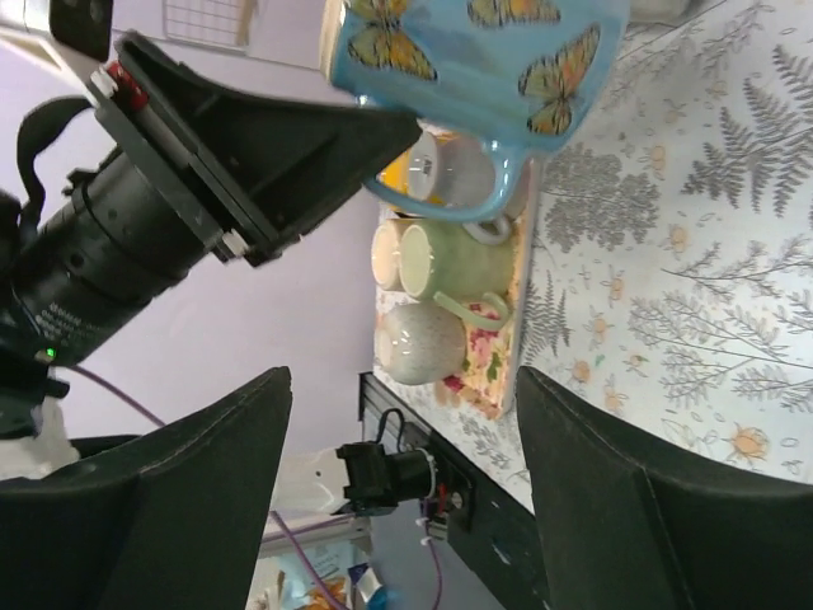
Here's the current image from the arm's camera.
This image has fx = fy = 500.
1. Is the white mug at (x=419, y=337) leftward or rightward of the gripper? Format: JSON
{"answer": "right"}
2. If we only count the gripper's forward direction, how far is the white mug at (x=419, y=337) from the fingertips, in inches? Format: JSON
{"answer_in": 9.7}
